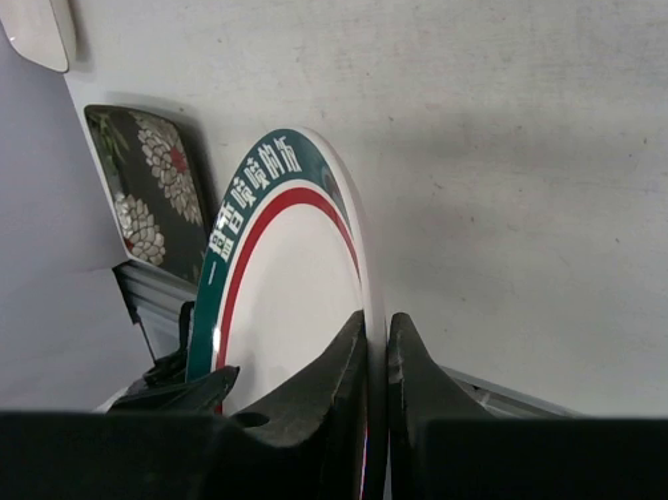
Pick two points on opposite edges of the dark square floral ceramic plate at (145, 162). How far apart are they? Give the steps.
Real size ≈ 19.5 cm
Opposite edges: (130, 109), (181, 277)
Size in pixels = √((181 - 130)² + (277 - 109)²) = 176 px
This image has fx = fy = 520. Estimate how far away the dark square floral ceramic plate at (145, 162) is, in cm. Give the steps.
Distance from the camera = focal length × real size / size in pixels = 520 × 19.5 / 176 = 57.6 cm
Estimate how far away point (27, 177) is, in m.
0.67
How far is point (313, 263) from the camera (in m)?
0.20
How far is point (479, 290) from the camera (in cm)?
37.6
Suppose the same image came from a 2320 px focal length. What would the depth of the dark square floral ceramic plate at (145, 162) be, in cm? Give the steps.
Distance from the camera = focal length × real size / size in pixels = 2320 × 19.5 / 176 = 257.0 cm
